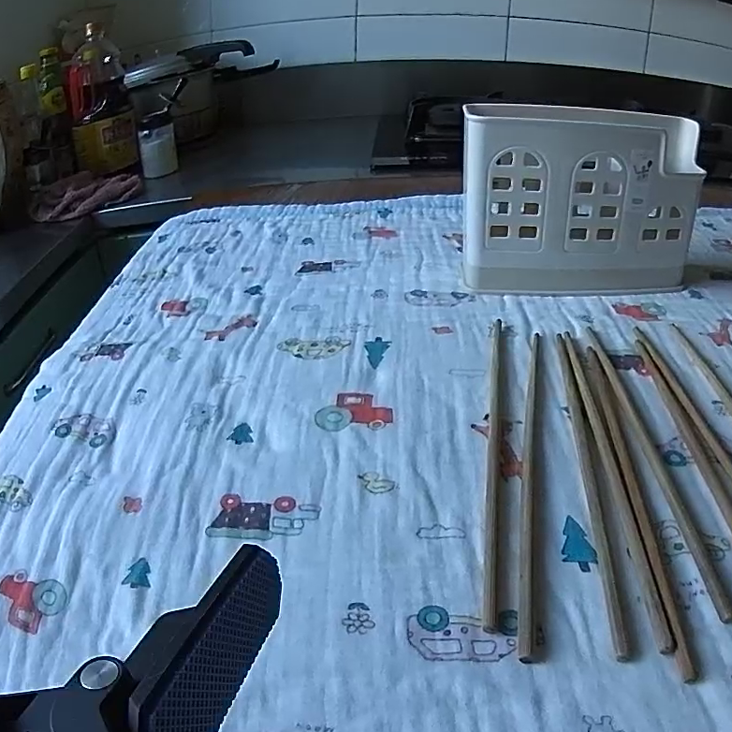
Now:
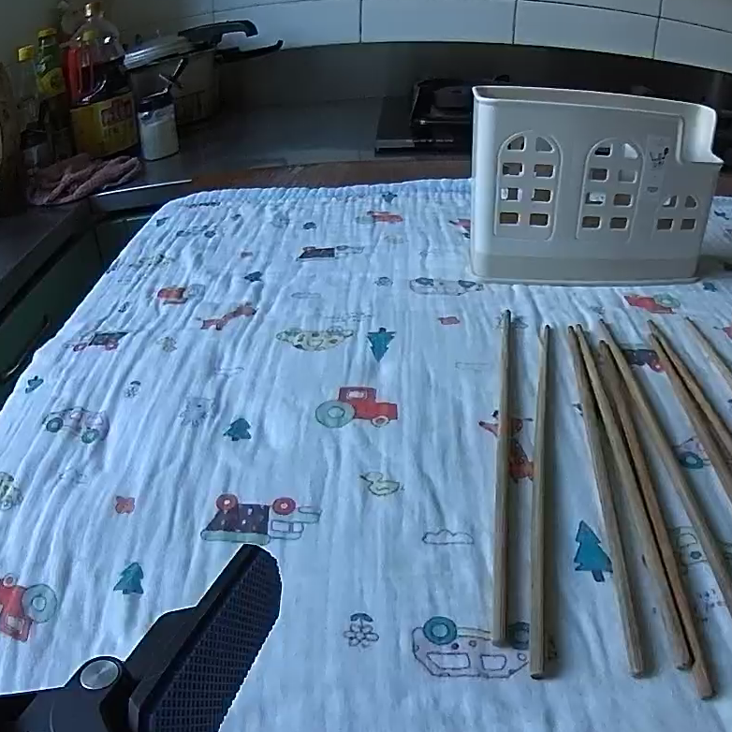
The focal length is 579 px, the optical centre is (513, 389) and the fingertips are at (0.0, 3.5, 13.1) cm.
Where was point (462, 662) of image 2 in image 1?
[455, 647]
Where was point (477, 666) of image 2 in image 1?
[469, 650]
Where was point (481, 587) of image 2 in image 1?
[472, 577]
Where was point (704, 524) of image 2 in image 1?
[687, 518]
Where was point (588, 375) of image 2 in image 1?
[575, 380]
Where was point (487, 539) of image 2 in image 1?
[478, 533]
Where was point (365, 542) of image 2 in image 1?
[363, 537]
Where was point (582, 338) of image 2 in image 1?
[570, 345]
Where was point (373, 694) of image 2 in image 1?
[371, 678]
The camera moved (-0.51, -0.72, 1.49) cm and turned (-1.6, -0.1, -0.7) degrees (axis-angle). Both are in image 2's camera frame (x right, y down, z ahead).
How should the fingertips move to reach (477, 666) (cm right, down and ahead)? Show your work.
Match in image 1: (469, 650)
Lens distortion: too large to triangulate
Depth by eye ≈ 20.5 cm
Right of the camera ≈ -1.4 cm
Down from the camera ≈ 10.7 cm
From the fingertips = (right, down, depth) − fingertips = (-1.4, 10.7, 20.5) − (0.0, 3.5, 13.1) = (-1.4, 7.2, 7.4) cm
Between the fingers? no
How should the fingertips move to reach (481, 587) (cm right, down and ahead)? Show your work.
Match in image 1: (472, 577)
Lens distortion: small
Corrected for the turn = (472, 577) rotated by (1.6, 0.1, 0.7) degrees = (471, 559)
Disparity in y = 559 − 587 = -28 px
Pixels from centre = 559 − 389 = 170 px
Depth = (focal length × move down − pixels from centre × move ahead) / disparity = (579 × (-0.72) − 170 × 1.49) / (-28) = (-416.88 − 253.3) / (-28) = -670.18 / (-28) = 23.9 cm
Right of the camera ≈ -1.4 cm
Down from the camera ≈ 8.5 cm
From the fingertips = (right, down, depth) − fingertips = (-1.4, 8.5, 23.9) − (0.0, 3.5, 13.1) = (-1.4, 5.0, 10.8) cm
Between the fingers? no
